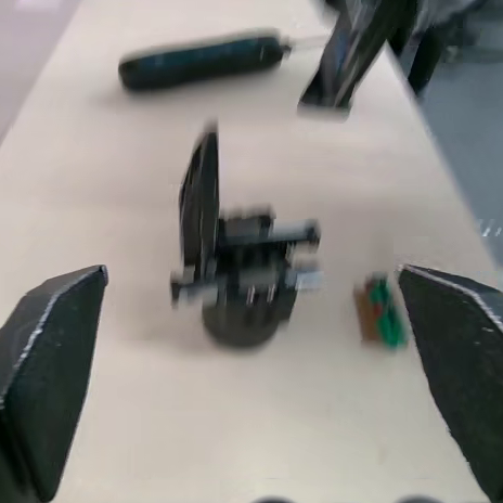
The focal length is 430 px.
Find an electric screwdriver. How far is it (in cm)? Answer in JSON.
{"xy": [200, 61], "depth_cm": 41.2}
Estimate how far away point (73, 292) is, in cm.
8.0
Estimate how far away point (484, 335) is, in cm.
7.1
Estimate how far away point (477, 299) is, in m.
0.074
